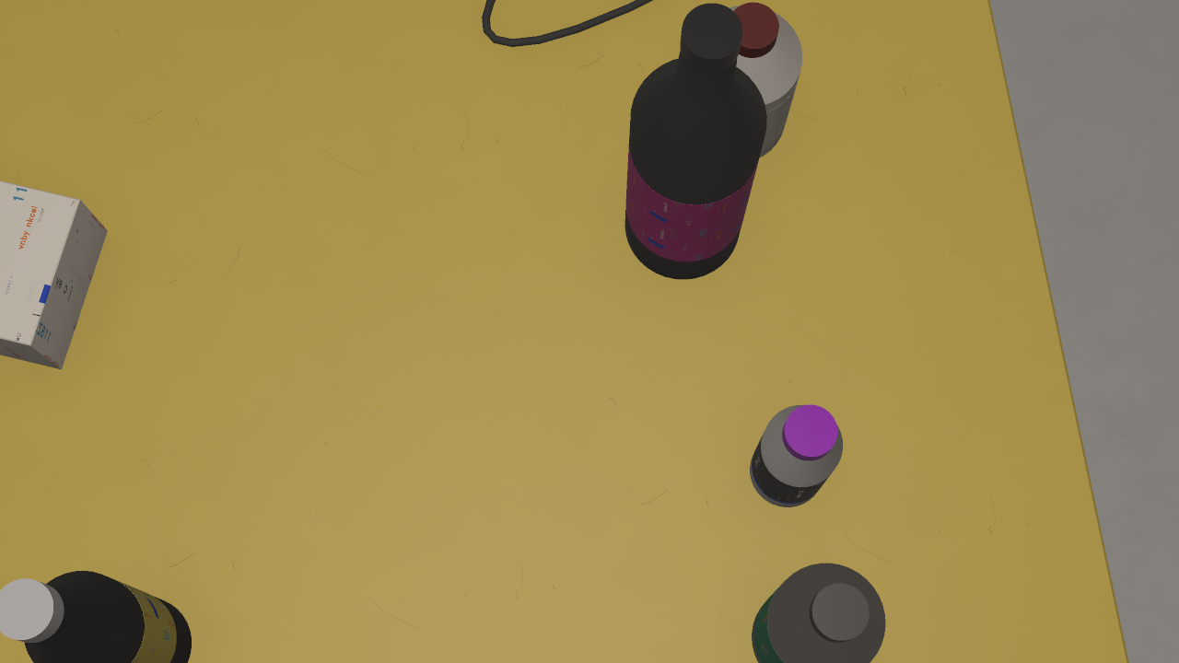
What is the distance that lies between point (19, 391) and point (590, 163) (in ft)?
1.31

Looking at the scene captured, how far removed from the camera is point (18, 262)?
106.0cm

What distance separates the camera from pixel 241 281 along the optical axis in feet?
3.69

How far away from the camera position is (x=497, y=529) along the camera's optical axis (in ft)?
3.55

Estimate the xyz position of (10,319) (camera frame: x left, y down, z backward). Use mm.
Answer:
(355, -8, -1051)

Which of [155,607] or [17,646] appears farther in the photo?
[17,646]

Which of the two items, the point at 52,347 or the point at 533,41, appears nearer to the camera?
the point at 52,347

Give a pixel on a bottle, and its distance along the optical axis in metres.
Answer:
(820, 619), 0.899 metres

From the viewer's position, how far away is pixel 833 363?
1.11 meters

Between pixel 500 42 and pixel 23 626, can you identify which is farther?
pixel 500 42

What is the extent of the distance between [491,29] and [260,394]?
29.1 cm

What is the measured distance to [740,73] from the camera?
93.1 cm

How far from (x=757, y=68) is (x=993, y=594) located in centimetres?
35.8

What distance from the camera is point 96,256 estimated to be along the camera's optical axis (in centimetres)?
112.2

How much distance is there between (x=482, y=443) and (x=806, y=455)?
0.23m

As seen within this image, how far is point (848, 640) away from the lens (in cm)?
90.7

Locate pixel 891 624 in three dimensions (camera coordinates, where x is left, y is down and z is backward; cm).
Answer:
(-18.7, 18.2, -106.5)

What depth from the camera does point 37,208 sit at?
3.507 ft
